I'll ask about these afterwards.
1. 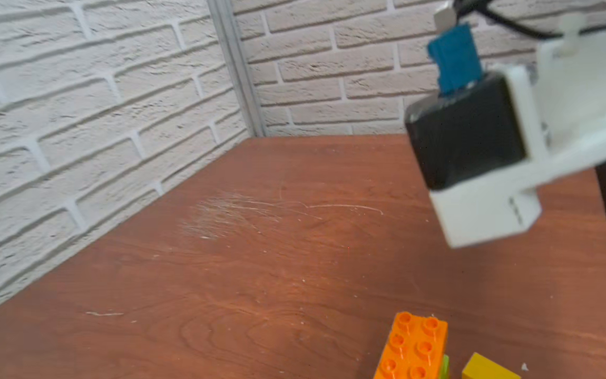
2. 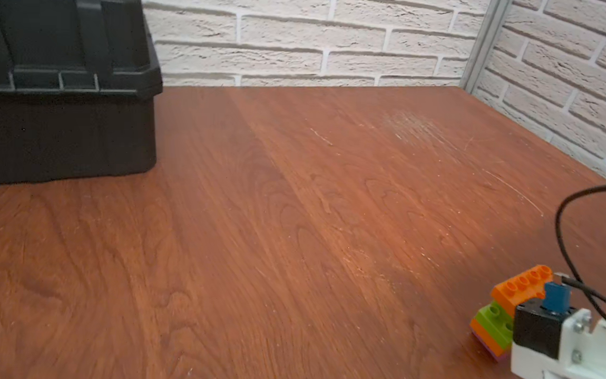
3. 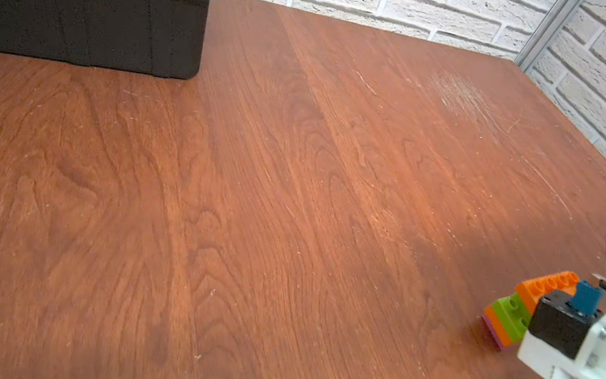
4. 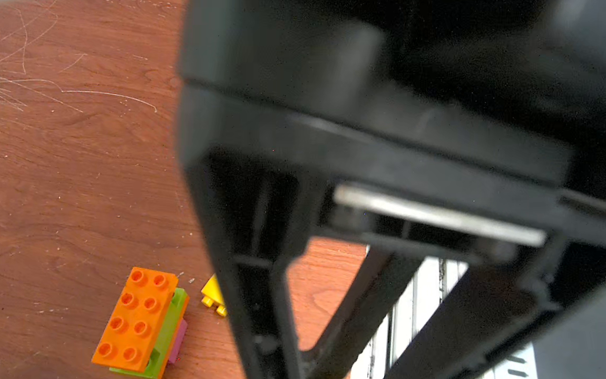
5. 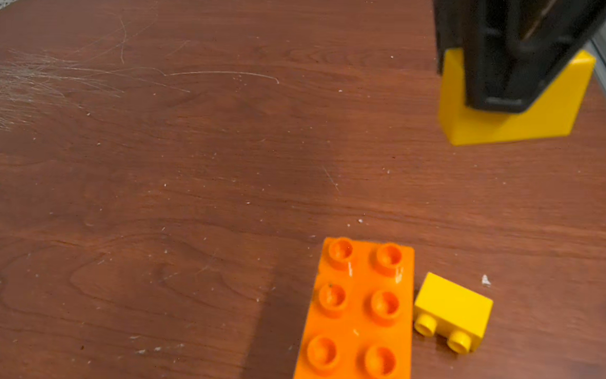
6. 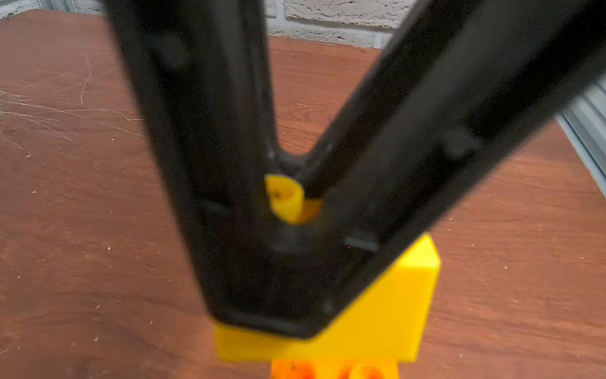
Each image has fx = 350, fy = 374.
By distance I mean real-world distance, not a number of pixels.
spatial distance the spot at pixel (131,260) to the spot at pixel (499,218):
22.2 cm
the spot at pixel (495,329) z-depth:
16.2 cm
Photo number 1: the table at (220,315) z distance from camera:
36.4 cm
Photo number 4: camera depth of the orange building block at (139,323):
25.1 cm
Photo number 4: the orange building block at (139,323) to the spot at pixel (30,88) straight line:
35.3 cm
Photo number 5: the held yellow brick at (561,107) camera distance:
8.6 cm
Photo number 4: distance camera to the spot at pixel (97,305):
32.3 cm
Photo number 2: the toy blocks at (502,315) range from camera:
27.1 cm
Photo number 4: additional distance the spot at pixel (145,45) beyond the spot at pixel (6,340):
19.9 cm
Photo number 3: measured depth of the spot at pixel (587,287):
21.5 cm
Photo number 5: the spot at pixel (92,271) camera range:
21.1 cm
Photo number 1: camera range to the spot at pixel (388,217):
42.6 cm
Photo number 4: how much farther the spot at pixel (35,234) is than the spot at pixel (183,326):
5.2 cm
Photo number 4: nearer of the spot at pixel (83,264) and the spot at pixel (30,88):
the spot at pixel (83,264)
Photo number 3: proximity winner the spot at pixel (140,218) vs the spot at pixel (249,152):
the spot at pixel (140,218)
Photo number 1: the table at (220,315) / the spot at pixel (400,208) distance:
23.8 cm
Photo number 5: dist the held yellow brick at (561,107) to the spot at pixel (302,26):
34.1 cm
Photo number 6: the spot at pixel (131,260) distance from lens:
20.1 cm
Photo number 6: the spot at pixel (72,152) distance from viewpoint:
28.2 cm
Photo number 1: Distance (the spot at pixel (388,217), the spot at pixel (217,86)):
51.9 cm
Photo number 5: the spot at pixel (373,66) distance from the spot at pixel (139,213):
21.8 cm
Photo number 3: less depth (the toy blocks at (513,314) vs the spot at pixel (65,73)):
the toy blocks at (513,314)
